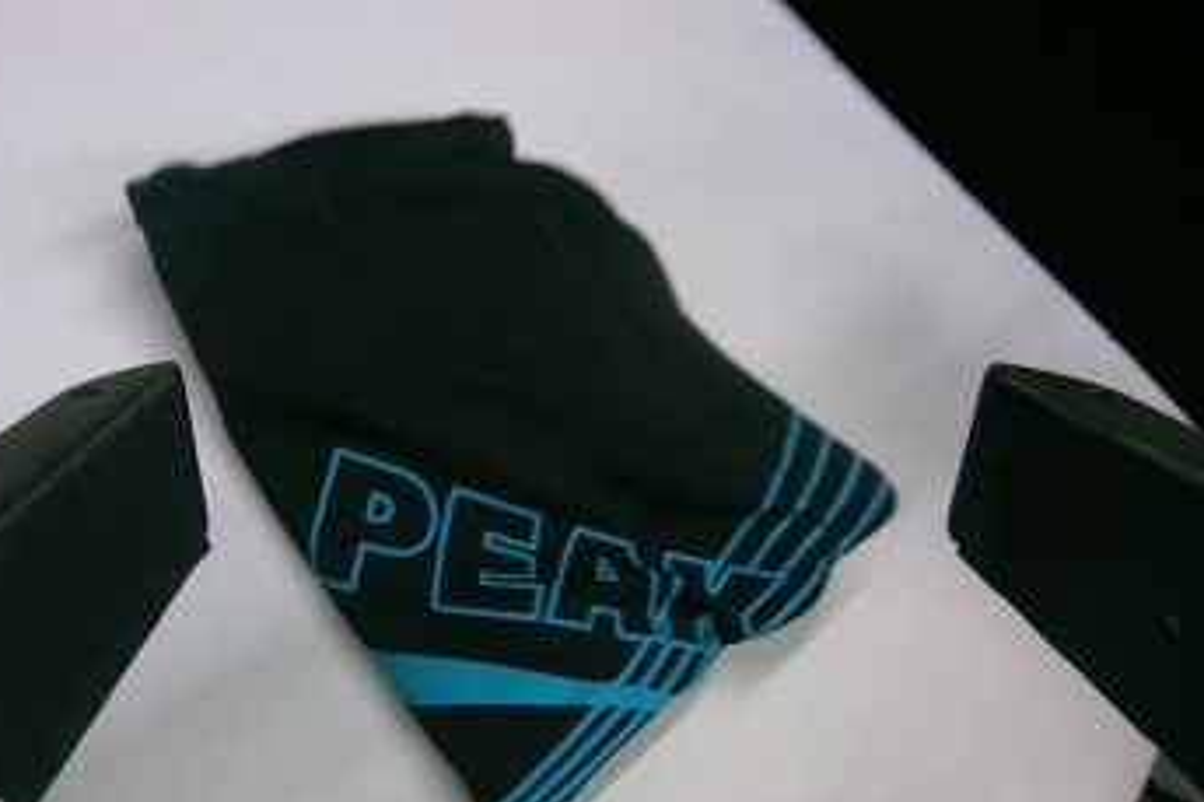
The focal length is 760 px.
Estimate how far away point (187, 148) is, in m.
0.27
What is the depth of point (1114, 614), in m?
0.07
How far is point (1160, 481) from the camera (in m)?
0.07
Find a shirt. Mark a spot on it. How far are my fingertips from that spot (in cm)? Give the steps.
Where the fingertips would meet: pixel (555, 387), depth ≈ 10.8 cm
Shirt: pixel (481, 460), depth ≈ 22.7 cm
Forward = object depth - fingertip depth = 22.7 - 10.8 = 11.9 cm
Right of the fingertips ≈ -1.7 cm
Down from the fingertips ≈ 1.6 cm
Straight-line distance = √(forward² + right² + down²) = √(11.9² + (-1.7)² + 1.6²) = 12.1 cm
